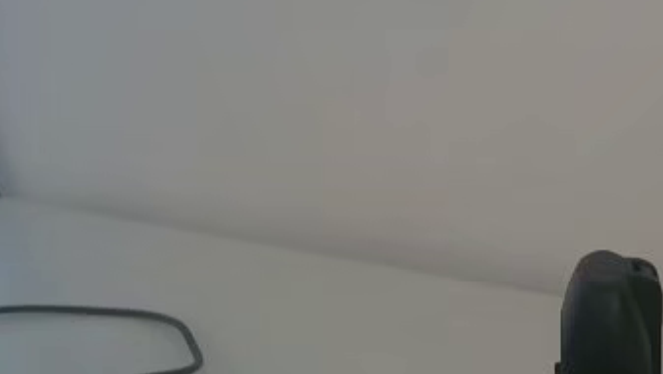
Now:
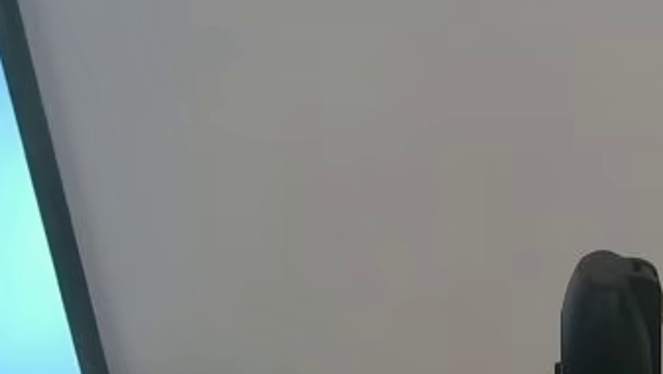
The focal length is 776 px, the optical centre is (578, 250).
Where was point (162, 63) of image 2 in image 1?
out of view
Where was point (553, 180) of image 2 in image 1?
out of view
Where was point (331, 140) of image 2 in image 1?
out of view
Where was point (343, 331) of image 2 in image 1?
[250, 139]
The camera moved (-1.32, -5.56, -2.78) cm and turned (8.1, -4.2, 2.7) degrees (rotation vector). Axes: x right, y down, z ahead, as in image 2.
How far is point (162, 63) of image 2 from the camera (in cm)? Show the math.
In image 1: out of view, so can't triangulate
Estimated depth ≈ 61.8 cm
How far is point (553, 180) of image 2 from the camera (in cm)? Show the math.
In image 1: out of view, so can't triangulate
Estimated depth ≈ 53.1 cm
